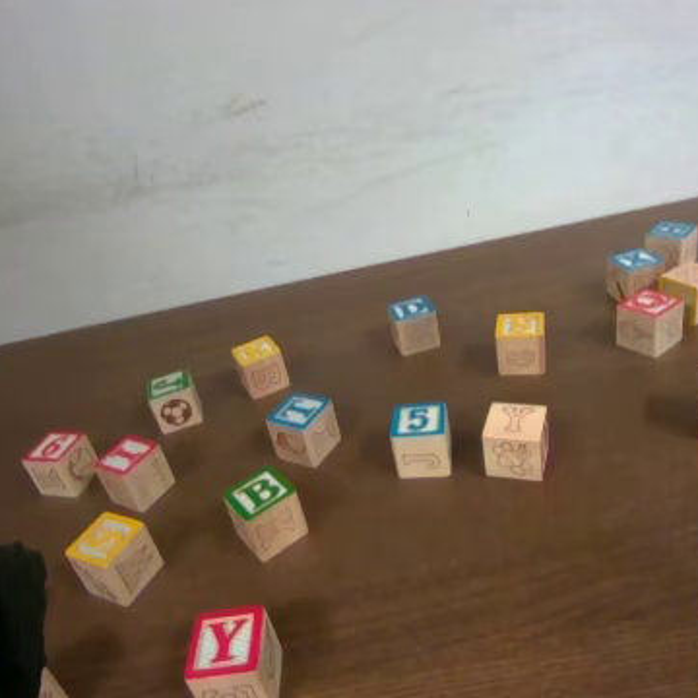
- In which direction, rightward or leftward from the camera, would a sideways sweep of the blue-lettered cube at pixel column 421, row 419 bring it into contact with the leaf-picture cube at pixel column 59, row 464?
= leftward
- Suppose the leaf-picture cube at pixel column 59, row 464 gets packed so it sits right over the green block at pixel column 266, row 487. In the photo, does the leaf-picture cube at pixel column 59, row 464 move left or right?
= right
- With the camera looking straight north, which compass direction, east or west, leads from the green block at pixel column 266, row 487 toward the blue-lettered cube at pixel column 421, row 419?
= east
